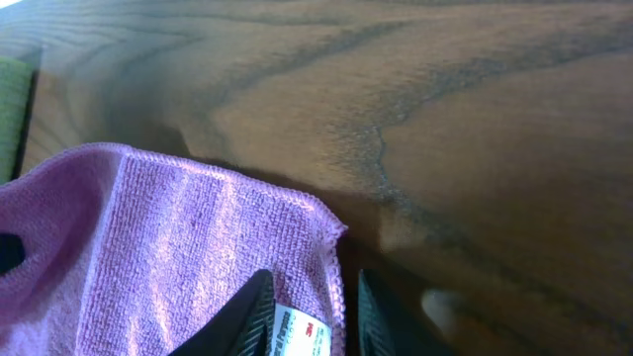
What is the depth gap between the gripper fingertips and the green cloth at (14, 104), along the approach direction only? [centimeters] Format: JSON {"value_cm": 22.7}
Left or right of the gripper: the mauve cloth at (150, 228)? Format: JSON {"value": "left"}
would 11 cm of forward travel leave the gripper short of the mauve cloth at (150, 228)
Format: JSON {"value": false}
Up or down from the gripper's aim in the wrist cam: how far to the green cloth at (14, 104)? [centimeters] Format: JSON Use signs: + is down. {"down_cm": -0.9}
